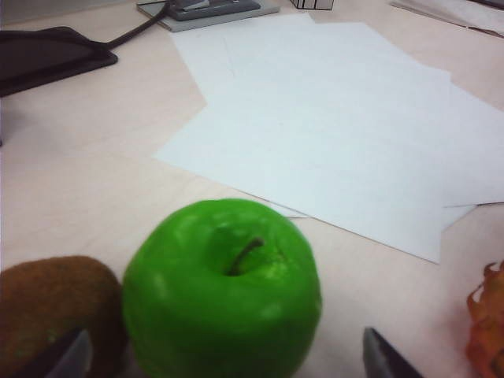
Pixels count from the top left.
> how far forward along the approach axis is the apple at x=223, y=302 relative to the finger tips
20 mm
